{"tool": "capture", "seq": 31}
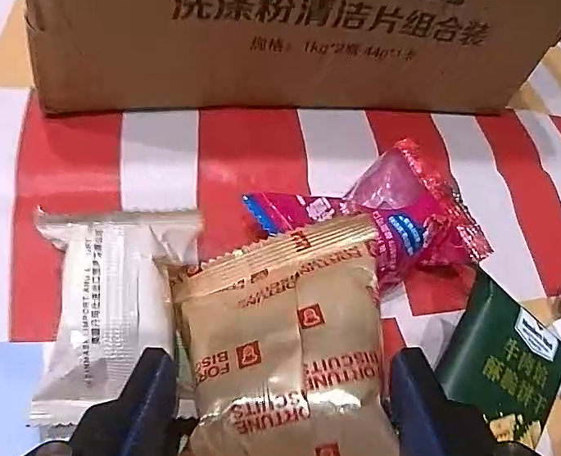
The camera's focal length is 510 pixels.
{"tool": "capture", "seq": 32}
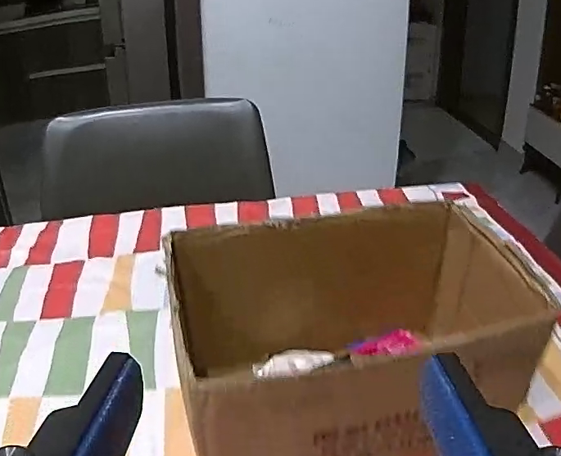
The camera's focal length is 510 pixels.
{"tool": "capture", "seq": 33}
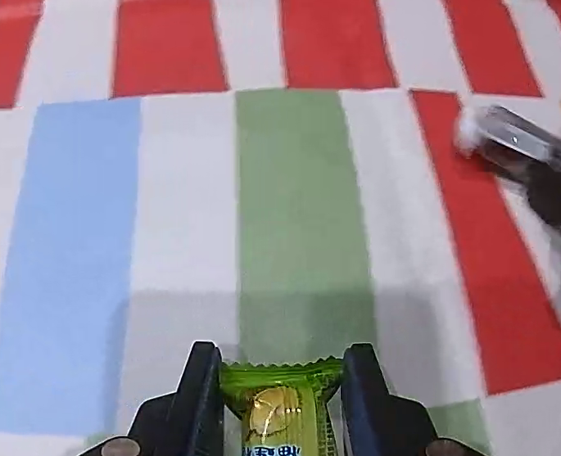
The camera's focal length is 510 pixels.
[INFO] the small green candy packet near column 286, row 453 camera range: 102 mm
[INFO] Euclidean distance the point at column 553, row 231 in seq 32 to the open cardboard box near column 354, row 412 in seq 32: 784 mm
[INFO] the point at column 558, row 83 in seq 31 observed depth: 301 mm
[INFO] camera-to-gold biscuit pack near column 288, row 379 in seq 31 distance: 109 mm
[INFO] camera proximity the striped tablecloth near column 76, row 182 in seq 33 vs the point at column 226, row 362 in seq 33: the point at column 226, row 362 in seq 33
